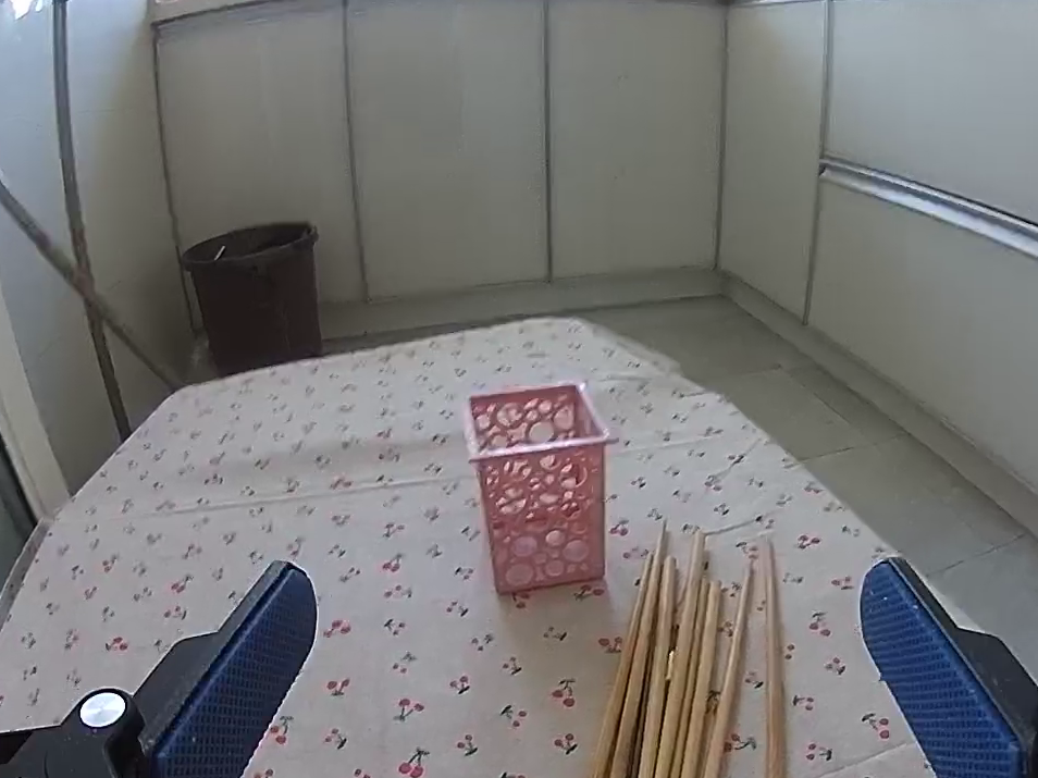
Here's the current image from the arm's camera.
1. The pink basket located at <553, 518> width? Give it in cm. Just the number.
6.8
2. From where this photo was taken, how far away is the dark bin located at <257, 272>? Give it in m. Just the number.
1.001
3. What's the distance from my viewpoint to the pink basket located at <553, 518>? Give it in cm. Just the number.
37.2
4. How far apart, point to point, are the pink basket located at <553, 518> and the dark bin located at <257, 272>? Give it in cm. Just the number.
86.2
